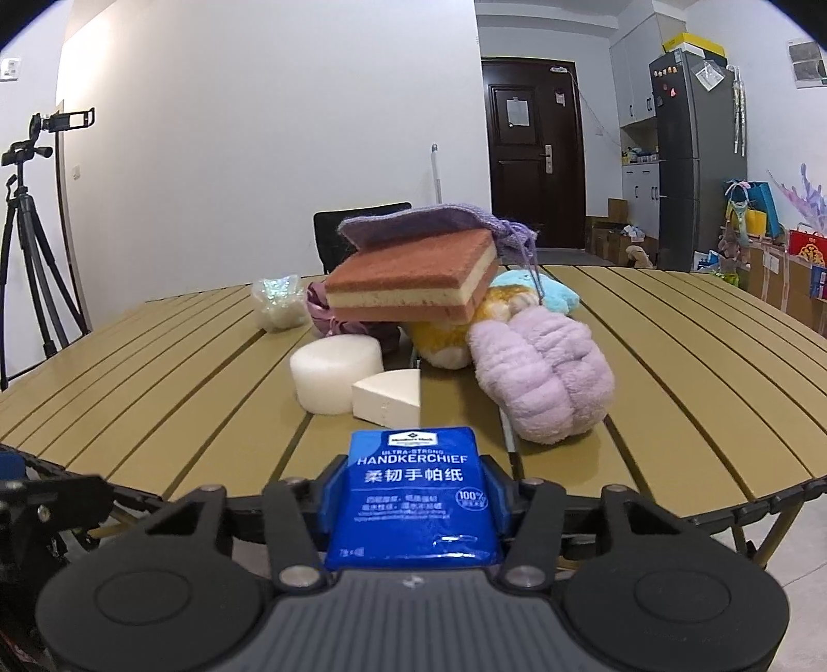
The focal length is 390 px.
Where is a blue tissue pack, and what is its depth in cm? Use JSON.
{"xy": [414, 507], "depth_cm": 10.3}
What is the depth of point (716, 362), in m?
0.24
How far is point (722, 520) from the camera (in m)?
0.12
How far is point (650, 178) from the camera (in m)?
2.70
